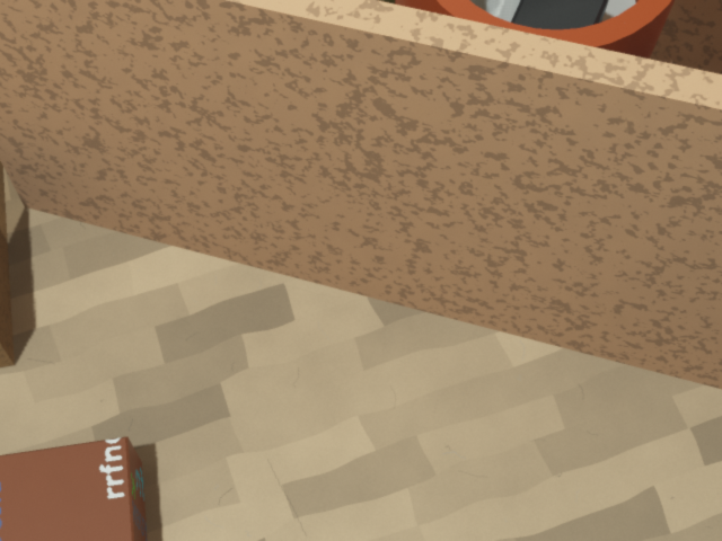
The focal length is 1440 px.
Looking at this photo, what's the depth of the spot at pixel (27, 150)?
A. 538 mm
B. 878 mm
A.
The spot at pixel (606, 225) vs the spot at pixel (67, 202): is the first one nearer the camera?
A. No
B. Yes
B.
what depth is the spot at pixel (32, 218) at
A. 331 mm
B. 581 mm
B.
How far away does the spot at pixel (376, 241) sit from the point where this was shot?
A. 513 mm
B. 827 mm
A.
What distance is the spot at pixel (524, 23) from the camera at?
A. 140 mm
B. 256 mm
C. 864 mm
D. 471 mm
D.
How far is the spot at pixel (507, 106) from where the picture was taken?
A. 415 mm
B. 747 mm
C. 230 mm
A.
